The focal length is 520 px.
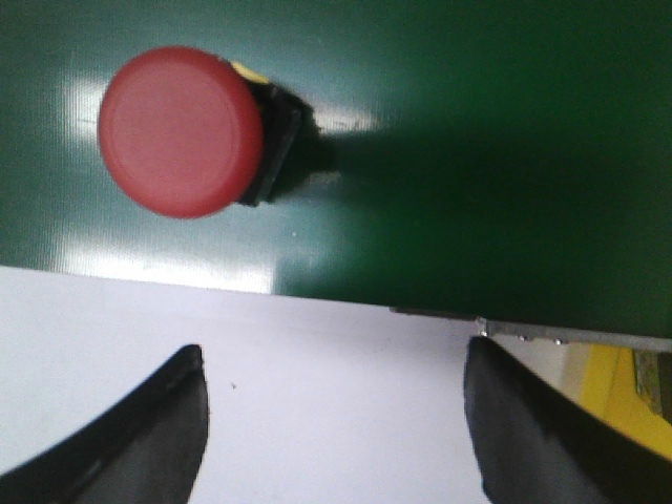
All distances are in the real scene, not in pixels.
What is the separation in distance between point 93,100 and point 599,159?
183mm

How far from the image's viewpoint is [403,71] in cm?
18.4

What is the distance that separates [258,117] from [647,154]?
14.3cm

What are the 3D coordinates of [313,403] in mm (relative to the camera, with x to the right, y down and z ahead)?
(-10, 88, 279)

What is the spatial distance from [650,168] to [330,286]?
0.122 m

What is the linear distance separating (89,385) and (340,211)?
0.186 meters

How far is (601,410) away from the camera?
238 mm

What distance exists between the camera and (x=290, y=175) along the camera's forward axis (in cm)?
19.2

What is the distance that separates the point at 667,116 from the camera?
0.182 m

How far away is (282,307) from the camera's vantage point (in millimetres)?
272

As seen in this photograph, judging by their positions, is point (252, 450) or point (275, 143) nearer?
point (275, 143)

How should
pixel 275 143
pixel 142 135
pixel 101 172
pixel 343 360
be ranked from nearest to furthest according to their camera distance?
pixel 142 135
pixel 275 143
pixel 101 172
pixel 343 360

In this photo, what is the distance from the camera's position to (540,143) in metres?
0.185

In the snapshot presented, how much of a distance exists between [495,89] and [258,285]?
112mm

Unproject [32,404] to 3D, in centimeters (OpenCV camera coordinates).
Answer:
(-16.5, 9.1, 28.7)

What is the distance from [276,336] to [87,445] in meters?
0.201

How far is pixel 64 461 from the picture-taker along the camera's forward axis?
0.071 m

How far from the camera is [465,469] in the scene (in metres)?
0.277

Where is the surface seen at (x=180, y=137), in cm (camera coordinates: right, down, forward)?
(-3.4, -2.3, 11.6)

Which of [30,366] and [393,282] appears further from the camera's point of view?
[30,366]

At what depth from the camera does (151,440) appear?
82 millimetres

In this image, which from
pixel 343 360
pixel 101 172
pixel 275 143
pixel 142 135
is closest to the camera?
pixel 142 135

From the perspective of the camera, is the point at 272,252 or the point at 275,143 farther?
the point at 272,252
